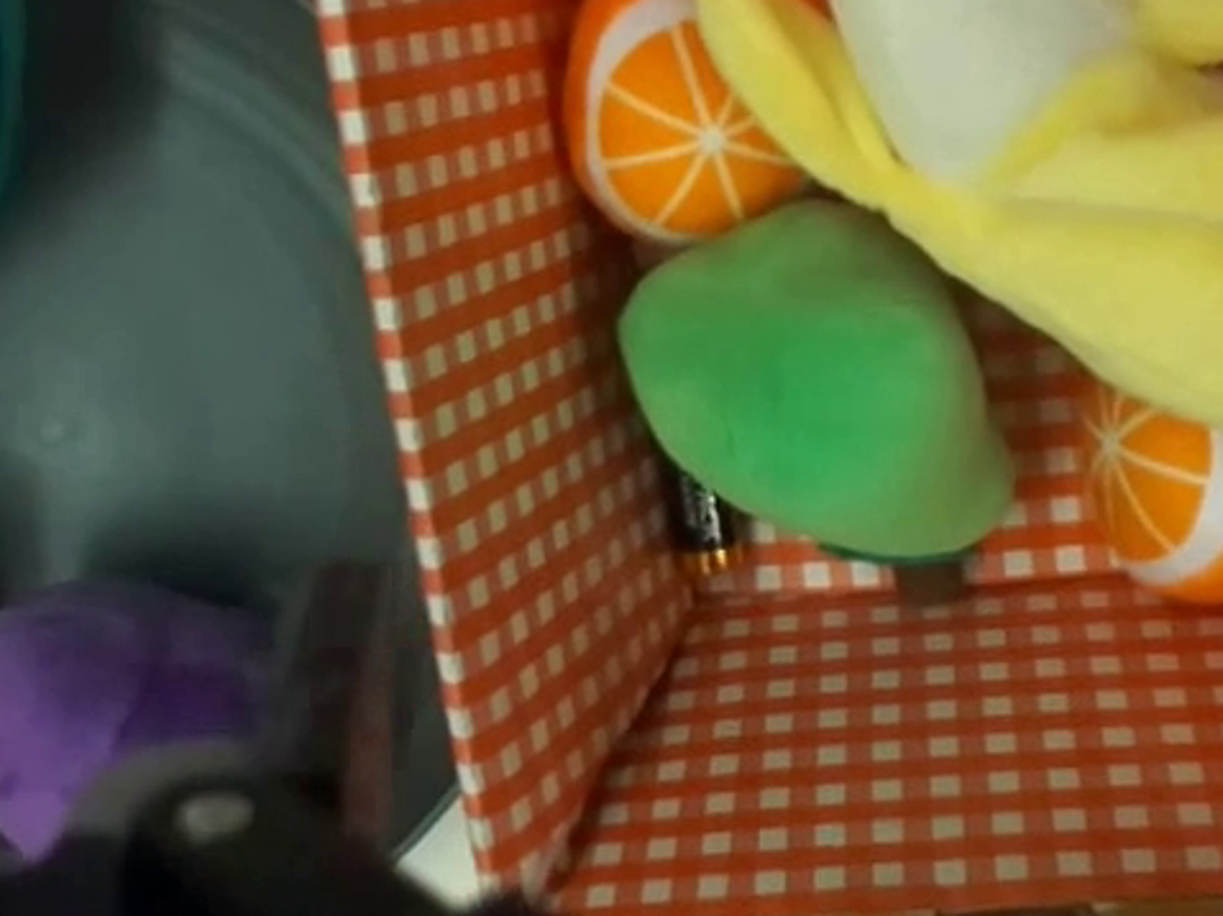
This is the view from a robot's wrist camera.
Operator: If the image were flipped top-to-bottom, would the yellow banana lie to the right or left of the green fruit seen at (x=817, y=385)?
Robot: right
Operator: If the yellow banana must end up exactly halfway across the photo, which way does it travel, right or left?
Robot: left
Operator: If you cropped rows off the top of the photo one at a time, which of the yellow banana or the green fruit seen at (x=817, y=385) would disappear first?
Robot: the yellow banana
